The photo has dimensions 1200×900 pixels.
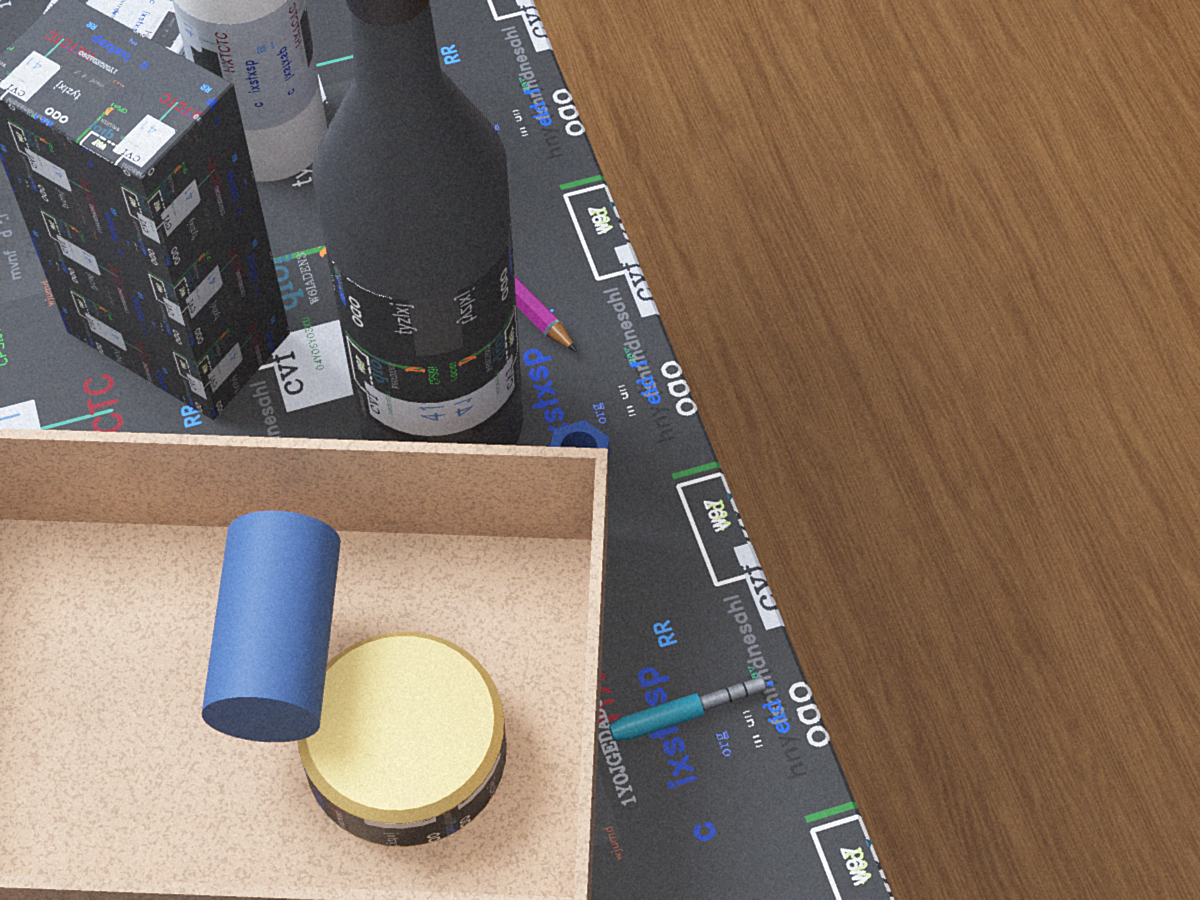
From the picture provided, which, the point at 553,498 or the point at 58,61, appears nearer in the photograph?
the point at 58,61

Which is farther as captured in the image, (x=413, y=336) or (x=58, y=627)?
(x=58, y=627)

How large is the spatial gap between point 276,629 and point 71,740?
0.124 metres

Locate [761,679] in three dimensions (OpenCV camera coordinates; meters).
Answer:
(0.069, 0.098, 0.933)

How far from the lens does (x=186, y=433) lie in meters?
1.007

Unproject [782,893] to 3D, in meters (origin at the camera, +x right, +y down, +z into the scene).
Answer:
(0.075, 0.182, 0.893)

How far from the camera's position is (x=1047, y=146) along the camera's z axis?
2273 mm

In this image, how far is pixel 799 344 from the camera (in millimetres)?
2148

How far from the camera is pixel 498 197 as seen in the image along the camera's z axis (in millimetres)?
843

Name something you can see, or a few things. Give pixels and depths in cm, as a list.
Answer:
- box [141, 203]: 87.2 cm
- cylinder [272, 627]: 86.7 cm

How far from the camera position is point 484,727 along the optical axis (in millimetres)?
890

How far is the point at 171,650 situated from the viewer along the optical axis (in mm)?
947

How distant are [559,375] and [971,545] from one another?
3.546 feet

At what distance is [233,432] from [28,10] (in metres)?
0.289

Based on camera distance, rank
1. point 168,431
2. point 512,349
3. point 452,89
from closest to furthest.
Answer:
point 452,89, point 512,349, point 168,431

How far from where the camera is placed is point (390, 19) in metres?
0.756

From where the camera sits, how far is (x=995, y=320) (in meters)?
2.161

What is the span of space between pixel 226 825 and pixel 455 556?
6.12 inches
